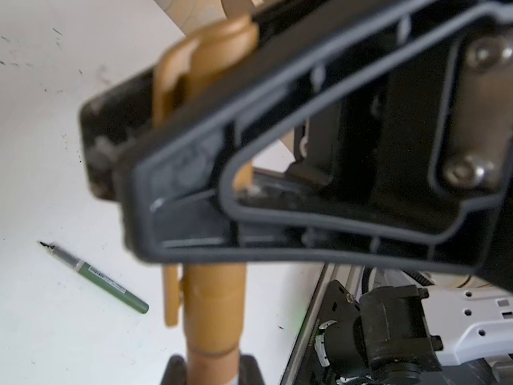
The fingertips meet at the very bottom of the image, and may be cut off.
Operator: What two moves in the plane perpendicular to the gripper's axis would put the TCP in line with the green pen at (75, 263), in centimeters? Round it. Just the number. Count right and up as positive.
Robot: [-13, -13]
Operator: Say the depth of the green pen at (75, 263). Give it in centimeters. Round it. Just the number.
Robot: 34
